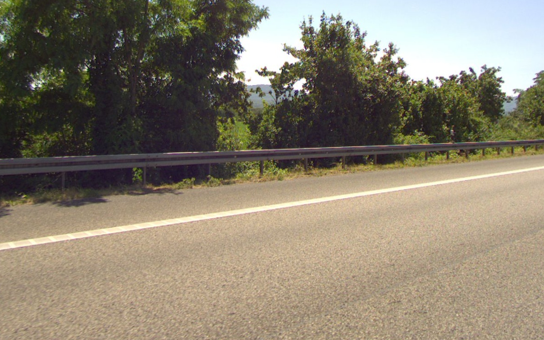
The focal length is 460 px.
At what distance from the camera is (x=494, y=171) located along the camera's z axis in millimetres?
16029

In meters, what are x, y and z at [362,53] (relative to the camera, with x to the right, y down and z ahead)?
(3.95, -4.99, 20.52)

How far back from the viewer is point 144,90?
47.1ft

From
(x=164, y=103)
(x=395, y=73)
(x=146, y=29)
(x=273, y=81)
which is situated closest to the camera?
(x=146, y=29)

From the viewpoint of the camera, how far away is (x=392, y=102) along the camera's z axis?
22.4 meters

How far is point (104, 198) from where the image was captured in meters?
8.81

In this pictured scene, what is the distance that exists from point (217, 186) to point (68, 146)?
6451mm

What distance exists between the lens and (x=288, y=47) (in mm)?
20952

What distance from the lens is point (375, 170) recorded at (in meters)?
15.7

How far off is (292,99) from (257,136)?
3.12 meters

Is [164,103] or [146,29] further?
[164,103]

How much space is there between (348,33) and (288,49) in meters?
2.92

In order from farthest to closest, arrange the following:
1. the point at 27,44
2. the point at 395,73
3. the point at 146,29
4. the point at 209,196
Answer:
the point at 395,73, the point at 146,29, the point at 27,44, the point at 209,196

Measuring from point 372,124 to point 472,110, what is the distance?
513 inches

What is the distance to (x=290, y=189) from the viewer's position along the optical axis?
10676 millimetres

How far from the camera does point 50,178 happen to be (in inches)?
518

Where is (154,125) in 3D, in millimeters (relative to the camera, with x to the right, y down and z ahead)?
(-3532, -1270, 13429)

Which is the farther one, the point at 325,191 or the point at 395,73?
the point at 395,73

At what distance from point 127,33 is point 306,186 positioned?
23.6 feet

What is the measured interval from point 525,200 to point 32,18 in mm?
12057

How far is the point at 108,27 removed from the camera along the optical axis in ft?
38.6

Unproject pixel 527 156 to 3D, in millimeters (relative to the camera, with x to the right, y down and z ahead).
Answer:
(12321, -704, 23961)

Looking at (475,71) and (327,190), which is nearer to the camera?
(327,190)
